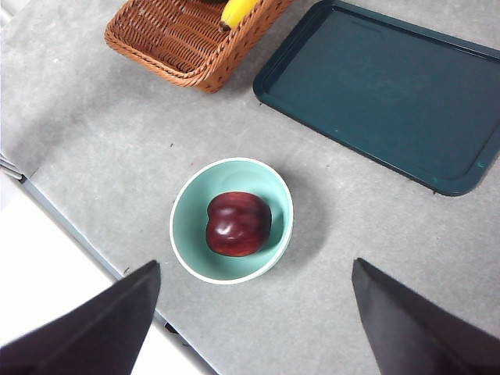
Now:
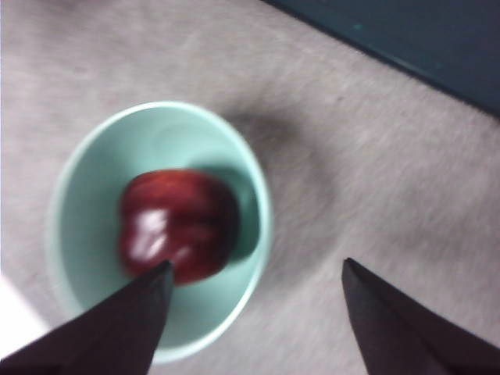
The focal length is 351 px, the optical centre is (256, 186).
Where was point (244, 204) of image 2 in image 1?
[274, 217]
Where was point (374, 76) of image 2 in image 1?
[346, 155]
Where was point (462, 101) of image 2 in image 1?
[390, 168]
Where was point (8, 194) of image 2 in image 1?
[114, 217]
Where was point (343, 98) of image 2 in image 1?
[329, 165]
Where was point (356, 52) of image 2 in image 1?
[336, 143]
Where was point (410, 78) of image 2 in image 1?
[364, 157]
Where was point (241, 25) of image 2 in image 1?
[274, 126]
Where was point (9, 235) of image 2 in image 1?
[111, 243]
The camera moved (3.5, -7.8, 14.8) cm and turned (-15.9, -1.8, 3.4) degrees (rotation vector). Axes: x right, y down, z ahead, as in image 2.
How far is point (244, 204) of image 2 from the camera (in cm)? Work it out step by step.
Same point in image 1: (274, 217)
Lens distortion: small
With the camera's turn undone = (274, 217) rotated by (15.9, 1.8, -3.4) degrees = (284, 117)
Shift in y = 117 − 204 = -87 px
Pixels from centre = 117 − 186 = -69 px
Depth = (focal length × move down − pixels from centre × move ahead) / shift = (351 × (-7.8) − (-69) × 14.8) / (-87) = (-2737.8 − (-1021.2)) / (-87) = -1716.6 / (-87) = 19.7 cm
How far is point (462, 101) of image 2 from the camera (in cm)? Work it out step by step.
Same point in image 1: (390, 168)
Lens distortion: small
With the camera's turn undone = (390, 168) rotated by (15.9, 1.8, -3.4) degrees = (407, 56)
Shift in x = 407 − 462 = -55 px
Pixels from centre = 407 − 256 = 151 px
Depth = (focal length × move right − pixels from centre × move ahead) / shift = (351 × 3.5 − 151 × 14.8) / (-55) = (1228.5 − 2234.8) / (-55) = -1006.3 / (-55) = 18.3 cm
